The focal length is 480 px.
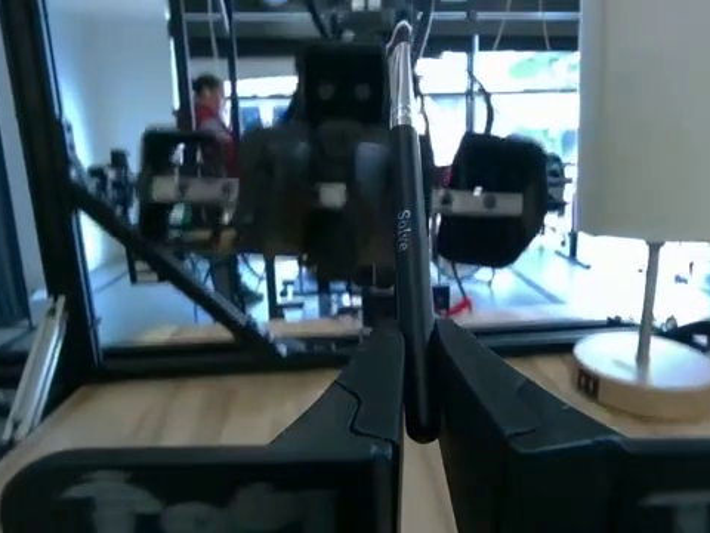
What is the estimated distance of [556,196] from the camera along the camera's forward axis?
0.22m

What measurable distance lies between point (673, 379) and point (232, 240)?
0.44 m

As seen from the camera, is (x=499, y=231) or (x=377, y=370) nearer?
(x=377, y=370)

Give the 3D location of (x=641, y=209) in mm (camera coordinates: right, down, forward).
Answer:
(253, -50, 410)

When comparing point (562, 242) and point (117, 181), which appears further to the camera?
point (562, 242)

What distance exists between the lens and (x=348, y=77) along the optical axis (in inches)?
9.25

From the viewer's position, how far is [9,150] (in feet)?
10.29

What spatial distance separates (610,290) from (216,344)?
3.52 meters

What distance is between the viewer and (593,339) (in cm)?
54.5

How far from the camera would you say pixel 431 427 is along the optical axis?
9.1 centimetres

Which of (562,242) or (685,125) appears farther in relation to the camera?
(562,242)

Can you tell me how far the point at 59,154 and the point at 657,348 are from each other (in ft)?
2.22

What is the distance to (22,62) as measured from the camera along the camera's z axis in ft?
1.63

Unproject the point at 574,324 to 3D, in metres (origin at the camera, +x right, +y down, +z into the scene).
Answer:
(0.299, 0.079, 0.637)

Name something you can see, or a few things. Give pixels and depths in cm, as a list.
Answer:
- thin dark brush [404,222]: 11.2 cm

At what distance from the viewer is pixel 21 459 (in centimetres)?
43.6

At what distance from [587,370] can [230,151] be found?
16.73 inches

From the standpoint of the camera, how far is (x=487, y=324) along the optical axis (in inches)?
25.67
